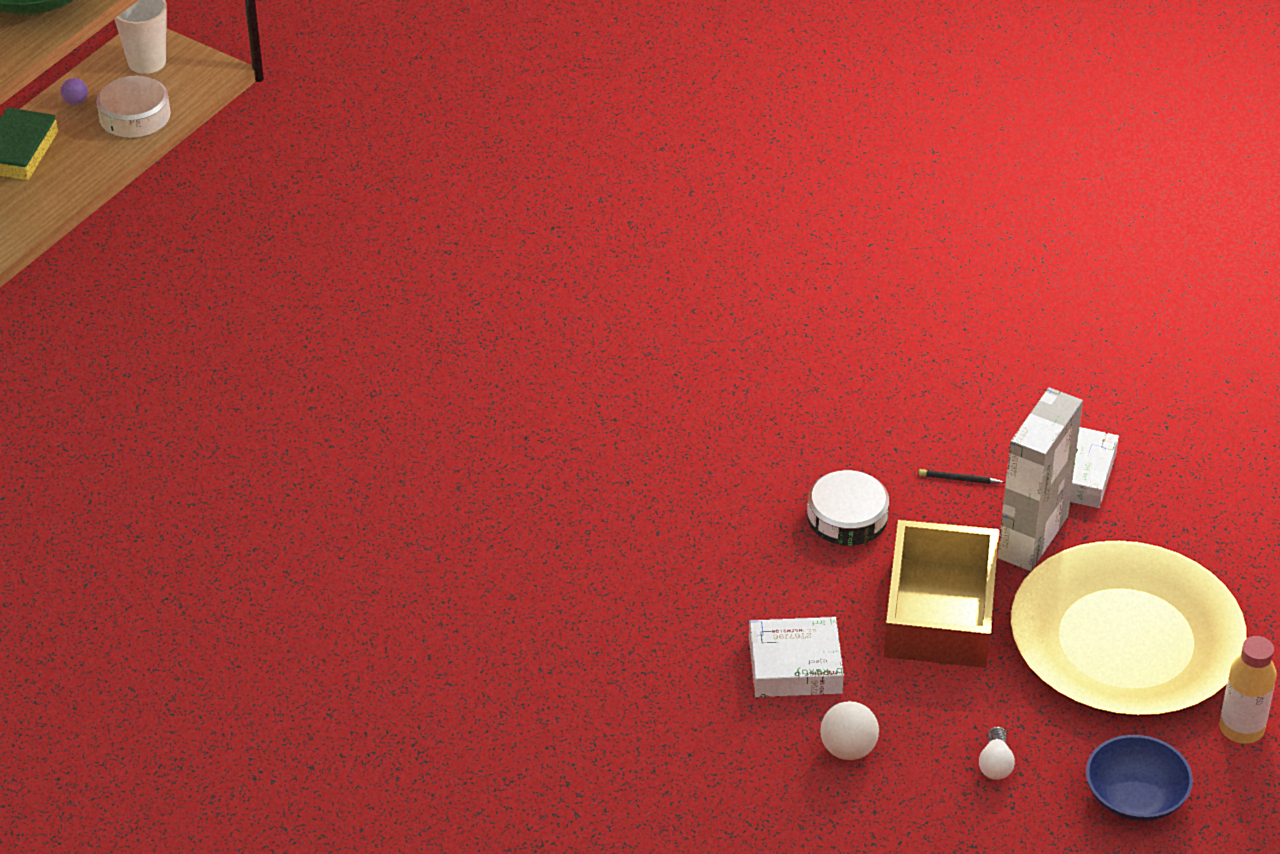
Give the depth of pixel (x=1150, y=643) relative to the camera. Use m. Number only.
3.13
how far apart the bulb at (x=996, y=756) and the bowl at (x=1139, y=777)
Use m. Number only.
0.14
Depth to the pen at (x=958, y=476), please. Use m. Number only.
3.30
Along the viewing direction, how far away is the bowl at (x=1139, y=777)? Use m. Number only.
3.00
